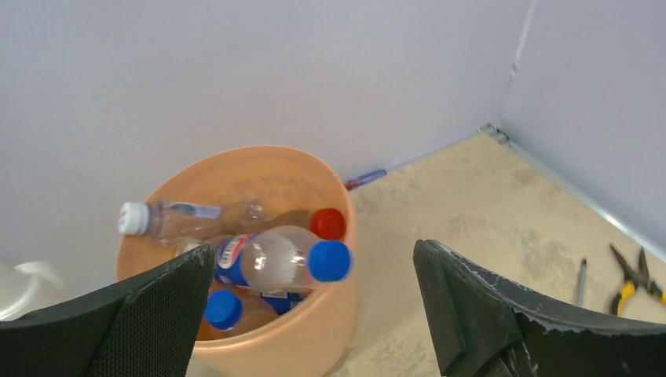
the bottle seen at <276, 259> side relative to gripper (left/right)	Left.
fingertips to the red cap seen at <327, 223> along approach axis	14.0 cm.
